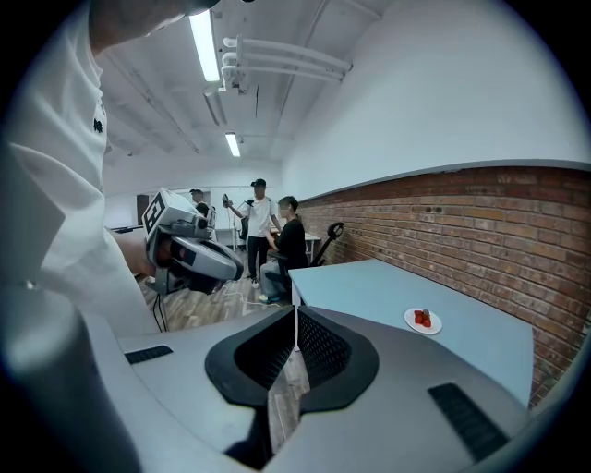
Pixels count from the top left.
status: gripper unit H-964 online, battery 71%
**Question:** How far is the spot at [356, 205] from where the picture was taken in feet? Return JSON.
**Answer:** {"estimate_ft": 4.4}

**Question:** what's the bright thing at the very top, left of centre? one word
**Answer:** Light

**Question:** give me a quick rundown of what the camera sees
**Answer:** A room with a brick and white wall, a light blue table holding a white plate with small red items, black gripper jaws in front, and several people, some holding handheld devices.

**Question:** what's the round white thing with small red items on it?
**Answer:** It's a plate.

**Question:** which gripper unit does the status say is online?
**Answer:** Unit H-964

**Question:** What's the 3D distance the plate at [411, 319] to the spot at [331, 197] in feet? Return JSON.
**Answer:** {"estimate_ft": 5.4}

